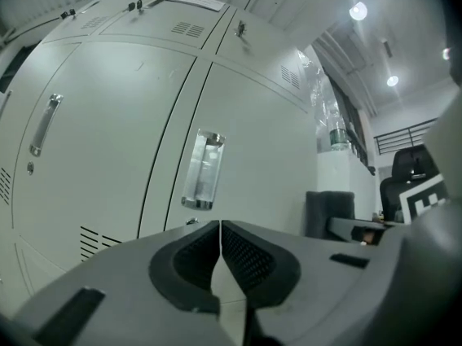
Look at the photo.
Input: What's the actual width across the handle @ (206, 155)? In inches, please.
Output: 1.6
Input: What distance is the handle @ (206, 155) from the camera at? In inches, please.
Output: 6.6
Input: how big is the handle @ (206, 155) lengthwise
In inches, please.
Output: 4.2
